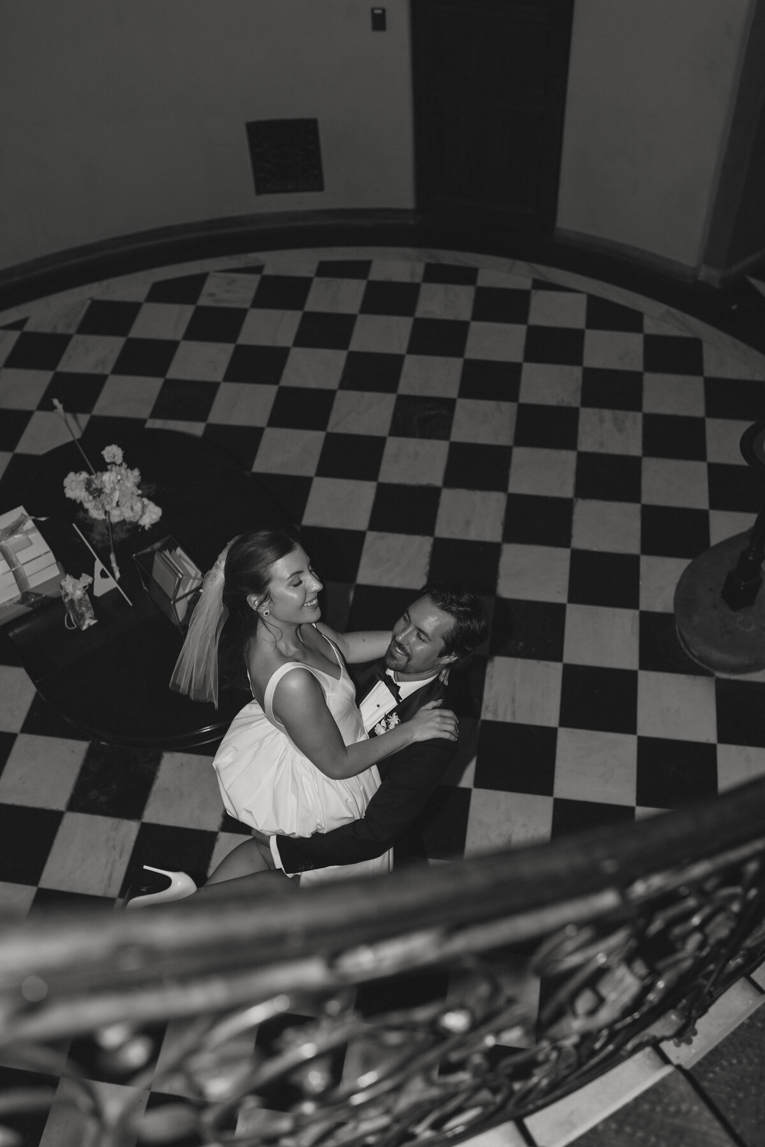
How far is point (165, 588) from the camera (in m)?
4.121
